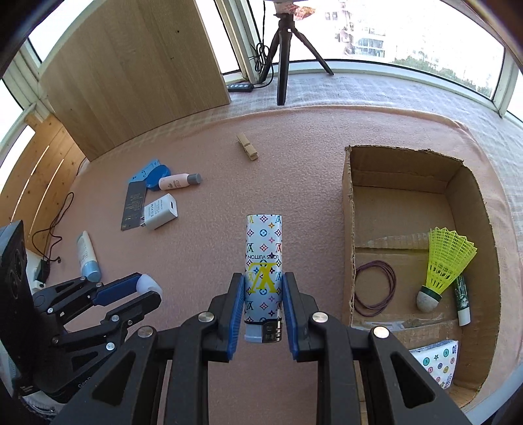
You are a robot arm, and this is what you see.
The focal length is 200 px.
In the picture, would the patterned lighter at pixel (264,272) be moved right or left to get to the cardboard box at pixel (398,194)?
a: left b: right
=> b
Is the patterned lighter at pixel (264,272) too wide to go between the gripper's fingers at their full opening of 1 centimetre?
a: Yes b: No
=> a
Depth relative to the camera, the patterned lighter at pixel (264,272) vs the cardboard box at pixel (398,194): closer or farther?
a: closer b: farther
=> a
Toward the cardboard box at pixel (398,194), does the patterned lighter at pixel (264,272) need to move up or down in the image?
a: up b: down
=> a
